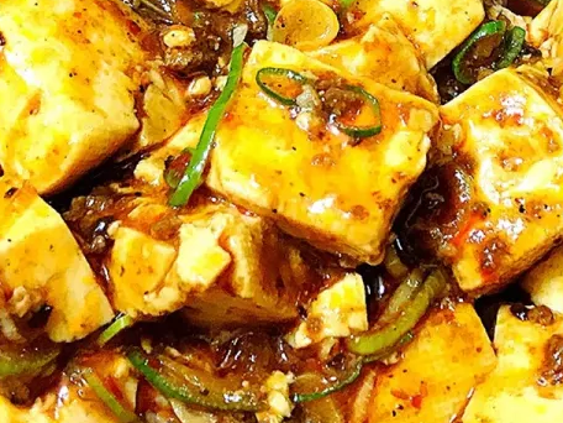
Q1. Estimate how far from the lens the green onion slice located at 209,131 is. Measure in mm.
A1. about 243 millimetres

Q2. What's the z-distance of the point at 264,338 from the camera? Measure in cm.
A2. about 24.3 centimetres

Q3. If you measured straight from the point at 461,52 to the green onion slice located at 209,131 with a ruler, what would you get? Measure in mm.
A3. about 44 millimetres

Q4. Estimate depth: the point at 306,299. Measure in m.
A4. about 0.242 metres

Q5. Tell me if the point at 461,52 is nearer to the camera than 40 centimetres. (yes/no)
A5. yes

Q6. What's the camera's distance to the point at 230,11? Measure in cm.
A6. about 26.9 centimetres

